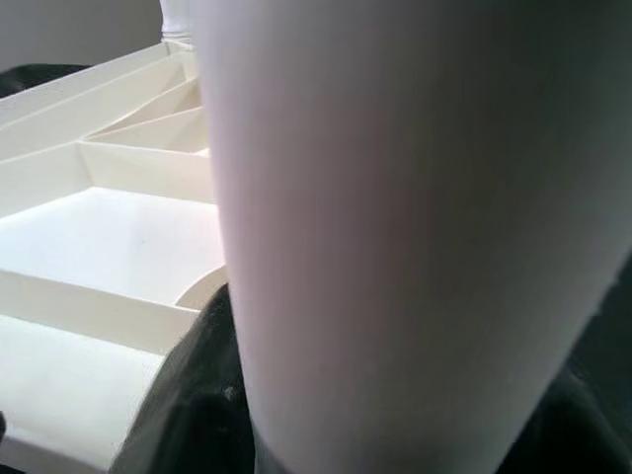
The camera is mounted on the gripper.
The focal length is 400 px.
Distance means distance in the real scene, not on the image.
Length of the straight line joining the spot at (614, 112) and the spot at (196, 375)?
A string stretched from the spot at (614, 112) to the spot at (196, 375) would measure 6.5cm.

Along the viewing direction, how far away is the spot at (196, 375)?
The z-distance from the camera to the spot at (196, 375) is 6.1cm.

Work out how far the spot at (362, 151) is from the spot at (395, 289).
A straight line from the spot at (362, 151) to the spot at (395, 289) would be 2.0cm long.

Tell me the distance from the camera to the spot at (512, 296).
Relative to the camera, the spot at (512, 296) sits at a depth of 5.6cm.

